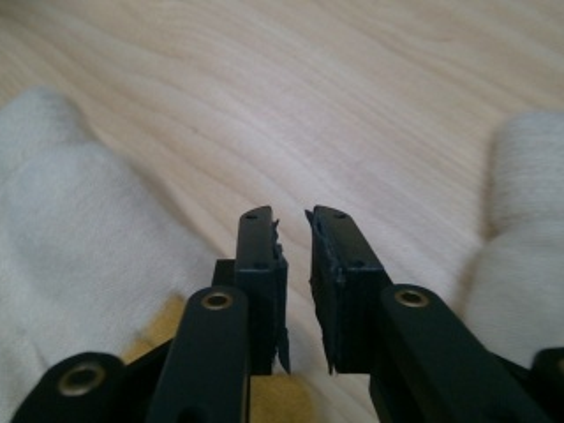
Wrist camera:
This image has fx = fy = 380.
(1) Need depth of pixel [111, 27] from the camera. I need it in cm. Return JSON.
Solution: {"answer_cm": 21.0}
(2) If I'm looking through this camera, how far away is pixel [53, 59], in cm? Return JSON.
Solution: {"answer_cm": 20.3}
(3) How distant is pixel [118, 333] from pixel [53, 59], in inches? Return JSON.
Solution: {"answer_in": 6.3}
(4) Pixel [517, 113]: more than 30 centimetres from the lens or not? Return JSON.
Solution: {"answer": false}
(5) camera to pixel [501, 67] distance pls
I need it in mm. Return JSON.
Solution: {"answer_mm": 184}
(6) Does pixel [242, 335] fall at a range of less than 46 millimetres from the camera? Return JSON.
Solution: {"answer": false}
